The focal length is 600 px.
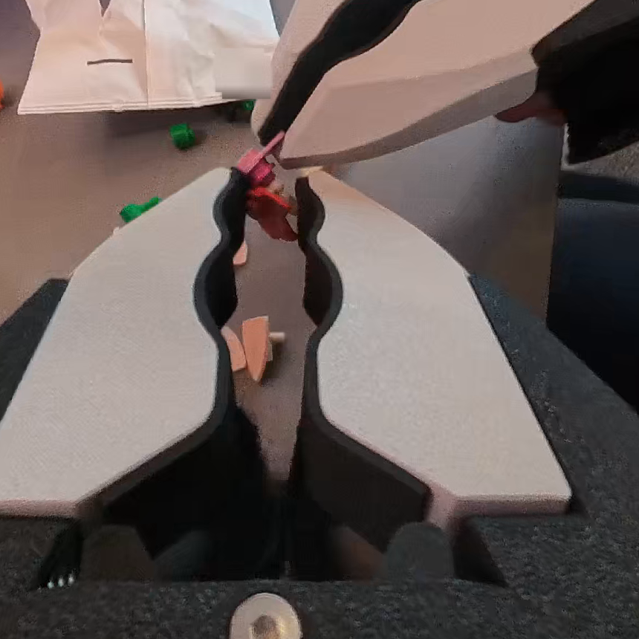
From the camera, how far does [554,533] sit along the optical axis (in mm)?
68

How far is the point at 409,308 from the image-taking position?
0.091m

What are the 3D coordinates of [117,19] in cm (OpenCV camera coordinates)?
(-8.7, -12.9, 23.1)

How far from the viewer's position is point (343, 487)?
7.6 centimetres

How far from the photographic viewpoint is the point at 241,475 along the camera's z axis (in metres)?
0.175

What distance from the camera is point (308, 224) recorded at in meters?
0.114

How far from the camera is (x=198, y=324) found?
0.086 meters

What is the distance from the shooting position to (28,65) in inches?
10.97

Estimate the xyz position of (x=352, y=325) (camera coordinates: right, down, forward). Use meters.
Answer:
(0.004, 0.000, 0.087)

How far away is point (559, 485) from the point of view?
2.81 inches

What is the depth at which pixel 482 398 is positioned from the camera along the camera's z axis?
8.0cm
